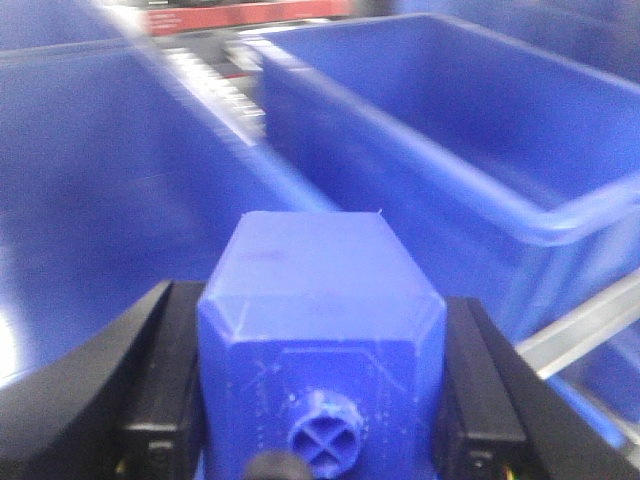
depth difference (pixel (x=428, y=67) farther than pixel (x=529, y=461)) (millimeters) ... 745
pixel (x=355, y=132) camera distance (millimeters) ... 497
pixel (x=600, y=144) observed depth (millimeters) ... 561
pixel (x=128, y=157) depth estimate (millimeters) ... 607
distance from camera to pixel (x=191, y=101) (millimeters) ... 497
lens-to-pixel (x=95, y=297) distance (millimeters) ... 476
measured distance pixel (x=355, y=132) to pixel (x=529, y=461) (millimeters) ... 444
